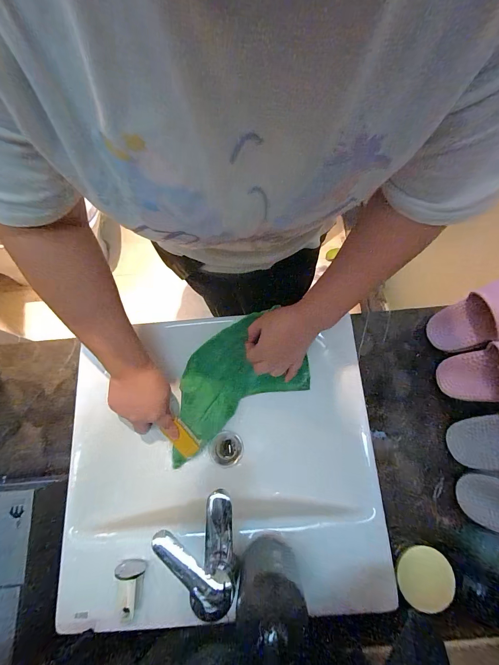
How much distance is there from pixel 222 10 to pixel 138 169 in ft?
0.354

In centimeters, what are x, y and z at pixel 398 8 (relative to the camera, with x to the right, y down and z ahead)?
(7.4, -16.1, 14.9)

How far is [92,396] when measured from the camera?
509 mm

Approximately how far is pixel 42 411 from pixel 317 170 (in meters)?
0.684

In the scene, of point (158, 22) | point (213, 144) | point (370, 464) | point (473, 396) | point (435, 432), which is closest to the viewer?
point (158, 22)

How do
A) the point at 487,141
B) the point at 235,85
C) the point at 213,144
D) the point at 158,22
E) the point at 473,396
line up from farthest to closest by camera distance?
the point at 473,396
the point at 487,141
the point at 213,144
the point at 235,85
the point at 158,22

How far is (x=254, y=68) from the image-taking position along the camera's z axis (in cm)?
17.7

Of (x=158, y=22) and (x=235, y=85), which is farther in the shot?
(x=235, y=85)

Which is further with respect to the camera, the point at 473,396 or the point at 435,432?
the point at 435,432

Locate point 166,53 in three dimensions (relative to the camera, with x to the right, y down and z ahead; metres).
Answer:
(-0.047, -0.157, 0.169)

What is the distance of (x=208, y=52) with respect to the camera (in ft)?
0.561

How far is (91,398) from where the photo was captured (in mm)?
508

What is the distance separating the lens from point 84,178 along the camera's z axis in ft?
0.789

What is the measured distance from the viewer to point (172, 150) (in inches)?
8.37

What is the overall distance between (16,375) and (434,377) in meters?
0.875

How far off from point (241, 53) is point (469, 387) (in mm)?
577

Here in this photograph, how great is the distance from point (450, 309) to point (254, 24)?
584mm

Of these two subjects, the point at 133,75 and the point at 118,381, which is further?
the point at 118,381

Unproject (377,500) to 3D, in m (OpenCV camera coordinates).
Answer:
(0.187, 0.245, 0.439)

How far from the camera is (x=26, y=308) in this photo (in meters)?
1.474

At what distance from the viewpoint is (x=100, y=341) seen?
1.342 feet

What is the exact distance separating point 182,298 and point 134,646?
1.234m

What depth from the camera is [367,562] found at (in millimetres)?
411
